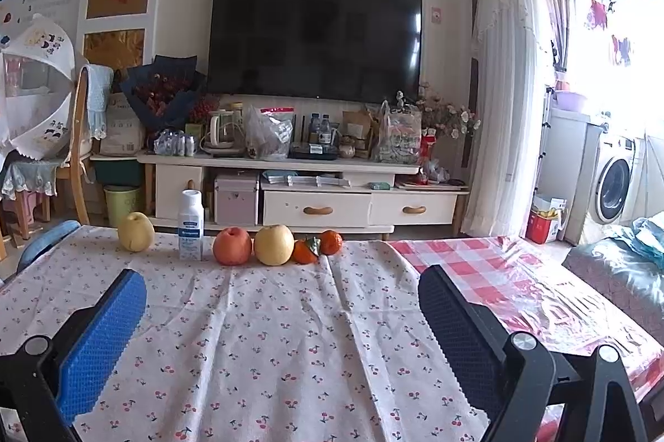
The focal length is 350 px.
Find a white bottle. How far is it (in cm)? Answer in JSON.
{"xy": [191, 226], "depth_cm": 63.6}
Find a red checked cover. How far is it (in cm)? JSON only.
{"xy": [505, 281], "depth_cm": 58.6}
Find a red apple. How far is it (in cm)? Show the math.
Position in the image: (232, 245)
Edges: (212, 246), (252, 246)
Span in pixels = 252 − 212 = 40 px
Physical span ≈ 7.7 cm
Distance from the camera = focal length × physical span ÷ span in pixels = 350 × 7.7 ÷ 40 = 67.4 cm
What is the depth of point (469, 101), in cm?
195.9
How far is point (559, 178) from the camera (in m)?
1.867
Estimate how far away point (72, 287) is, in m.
0.491
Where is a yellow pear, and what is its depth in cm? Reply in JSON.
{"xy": [135, 232], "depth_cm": 64.1}
